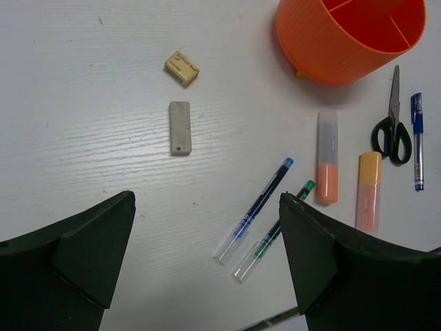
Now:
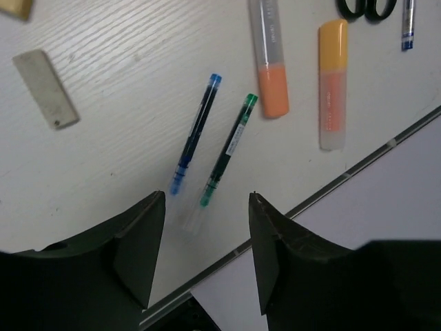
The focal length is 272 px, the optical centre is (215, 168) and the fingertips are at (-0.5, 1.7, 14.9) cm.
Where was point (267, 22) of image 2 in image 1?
[330, 137]
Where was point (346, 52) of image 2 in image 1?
[380, 174]
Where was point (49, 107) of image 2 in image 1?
[178, 137]
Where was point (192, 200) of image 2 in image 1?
[249, 249]
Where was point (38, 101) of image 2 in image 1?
[174, 131]
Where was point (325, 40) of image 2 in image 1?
[365, 163]
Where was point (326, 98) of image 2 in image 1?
[364, 203]
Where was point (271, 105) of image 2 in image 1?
[325, 192]
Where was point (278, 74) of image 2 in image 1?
[333, 172]
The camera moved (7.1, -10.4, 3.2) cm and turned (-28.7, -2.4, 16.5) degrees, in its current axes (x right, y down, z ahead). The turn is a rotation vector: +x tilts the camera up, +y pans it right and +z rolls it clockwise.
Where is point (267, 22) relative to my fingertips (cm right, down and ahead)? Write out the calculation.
Match in image 1: (330, 137)
Lens distortion: small
Without the rotation = (330, 137) rotated by (28.7, 2.4, -16.5) degrees = (335, -72)
Shift in y = -72 - 22 = -94 px
Pixels from centre = -72 - 168 = -240 px
Depth = (focal length * move down - pixels from centre * move ahead) / shift = (272 * (-10.4) - (-240) * 3.2) / (-94) = (-2828.8 - (-768)) / (-94) = -2060.8 / (-94) = 21.9 cm
Right of the camera = (x - centre x) * depth / focal length = (267 - 215) * 21.9 / 272 = 4.2 cm
Down from the camera = (y - centre y) * depth / focal length = (22 - 168) * 21.9 / 272 = -11.8 cm
From the fingertips = (right, down, depth) - fingertips = (4.2, -11.8, 21.9) - (-0.5, 1.7, 14.9) = (4.7, -13.5, 7.0) cm
Would closing now pinch that exact spot? no
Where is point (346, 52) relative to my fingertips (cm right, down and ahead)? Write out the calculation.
Match in image 1: (380, 174)
Lens distortion: small
Without the rotation = (380, 174) rotated by (28.7, 2.4, -16.5) degrees = (400, -37)
Shift in y = -37 - 52 = -89 px
Pixels from centre = -37 - 168 = -205 px
Depth = (focal length * move down - pixels from centre * move ahead) / shift = (272 * (-10.4) - (-205) * 3.2) / (-89) = (-2828.8 - (-656)) / (-89) = -2172.8 / (-89) = 24.4 cm
Right of the camera: about 11.9 cm
Down from the camera: about -10.5 cm
From the fingertips = (right, down, depth) - fingertips = (11.9, -10.5, 24.4) - (-0.5, 1.7, 14.9) = (12.4, -12.2, 9.5) cm
Would closing now pinch that exact spot? no
